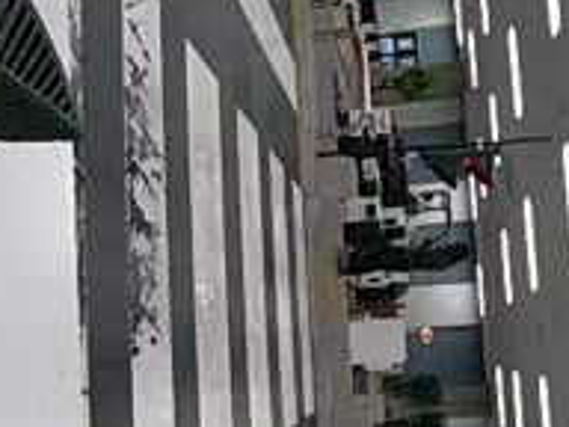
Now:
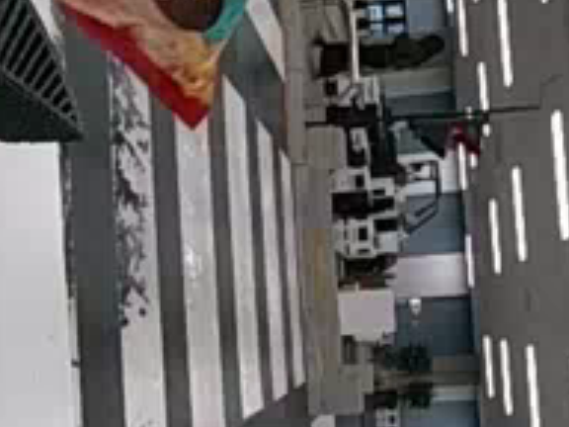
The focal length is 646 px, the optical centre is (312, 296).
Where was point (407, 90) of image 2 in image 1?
[418, 122]
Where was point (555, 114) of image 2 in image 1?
[567, 145]
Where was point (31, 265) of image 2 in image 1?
[45, 298]
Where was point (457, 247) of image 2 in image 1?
[469, 277]
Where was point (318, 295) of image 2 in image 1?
[329, 324]
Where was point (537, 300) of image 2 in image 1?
[550, 331]
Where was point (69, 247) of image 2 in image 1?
[82, 276]
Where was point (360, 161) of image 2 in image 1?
[371, 191]
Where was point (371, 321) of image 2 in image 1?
[382, 351]
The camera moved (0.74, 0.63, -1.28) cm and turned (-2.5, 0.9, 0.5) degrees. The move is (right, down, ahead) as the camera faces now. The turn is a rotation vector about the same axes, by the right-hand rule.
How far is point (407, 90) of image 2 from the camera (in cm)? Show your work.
Match in image 1: (418, 122)
Lens distortion: small
Corrected for the turn = (418, 122) rotated by (2.5, -0.9, -0.5) degrees = (407, 91)
Disparity in y = 91 - 90 = 1 px, too small to triangulate
Depth ~ 1364.7 cm
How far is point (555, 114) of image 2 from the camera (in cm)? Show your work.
Match in image 1: (567, 145)
Lens distortion: small
Corrected for the turn = (567, 145) rotated by (2.5, -0.9, -0.5) degrees = (557, 114)
Disparity in x = 557 - 555 = 2 px, too small to triangulate
Depth ~ 631.2 cm
